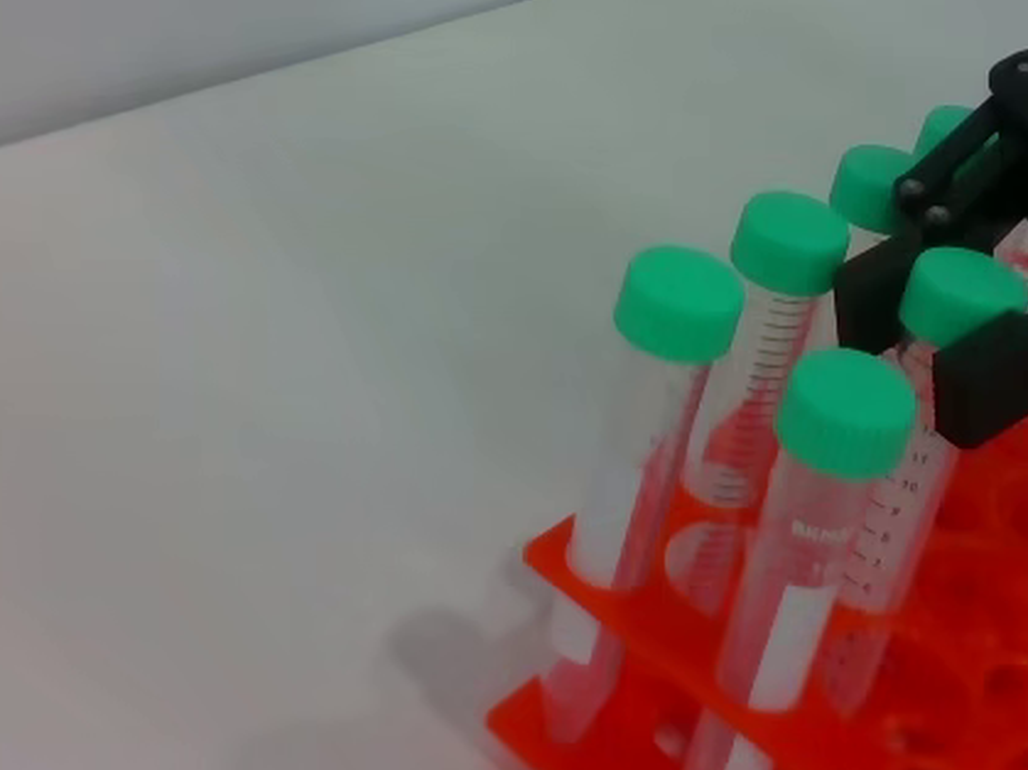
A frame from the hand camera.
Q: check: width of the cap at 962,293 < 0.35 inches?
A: no
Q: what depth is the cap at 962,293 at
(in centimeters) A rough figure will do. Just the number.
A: 25
